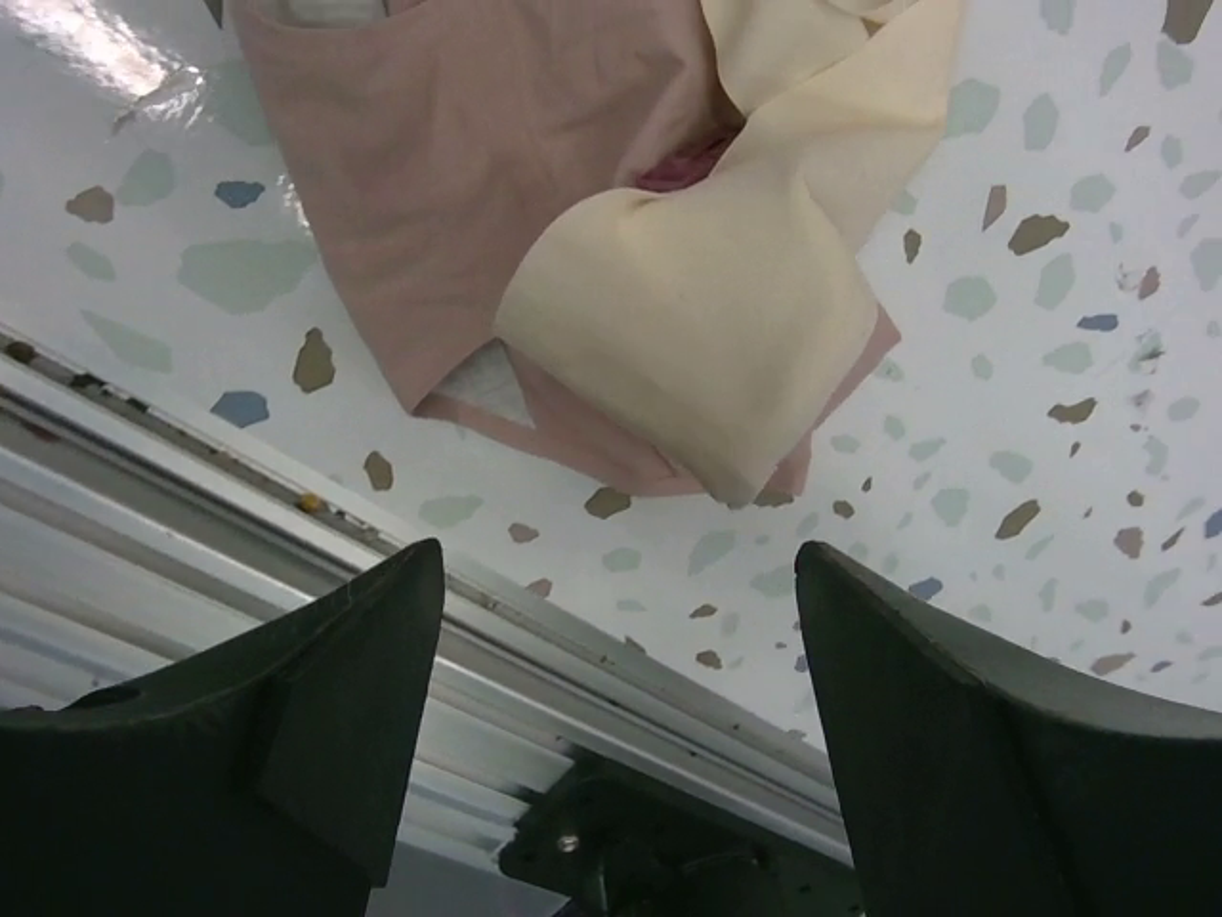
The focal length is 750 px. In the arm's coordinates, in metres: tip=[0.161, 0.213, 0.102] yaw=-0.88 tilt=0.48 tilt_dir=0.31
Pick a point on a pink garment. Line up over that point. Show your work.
Pink garment: at (440, 128)
Where the gripper would land: (565, 403)
Error right in the picture ≈ -0.029 m
Error up in the picture ≈ 0.077 m
Picture right, in the arm's axes = (cos(yaw), sin(yaw)) = (cos(-0.88), sin(-0.88)) = (0.637, -0.771)
Picture up, in the arm's axes = (-sin(yaw), cos(yaw)) = (0.771, 0.637)
Move = error right × picture right + error up × picture up = -0.029 × (0.637, -0.771) + 0.077 × (0.771, 0.637) = (0.041, 0.071) m
New position = tip + move = (0.161, 0.213) + (0.041, 0.071) = (0.202, 0.284) m
Distance to move = √(0.041² + 0.071²) = 0.082 m
Lined up already (within 0.02 m)? 0.082 ≥ 0.02, so no
